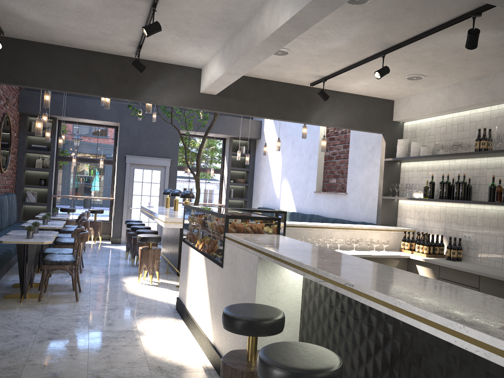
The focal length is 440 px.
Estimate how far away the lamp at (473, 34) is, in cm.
331.9
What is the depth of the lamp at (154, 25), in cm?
357.2
